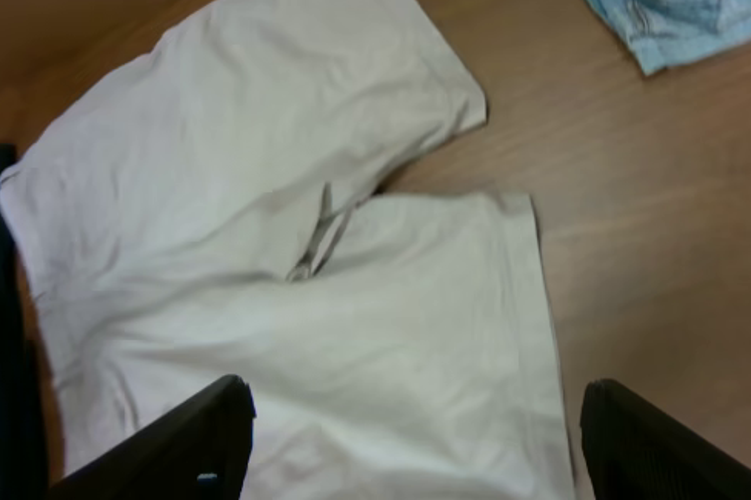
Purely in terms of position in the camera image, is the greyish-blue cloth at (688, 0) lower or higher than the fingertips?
higher

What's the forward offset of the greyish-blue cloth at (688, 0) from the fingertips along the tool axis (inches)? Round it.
~13 inches

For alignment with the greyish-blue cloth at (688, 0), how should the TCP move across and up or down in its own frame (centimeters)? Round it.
right 20 centimeters / up 7 centimeters

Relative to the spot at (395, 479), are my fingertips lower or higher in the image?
higher

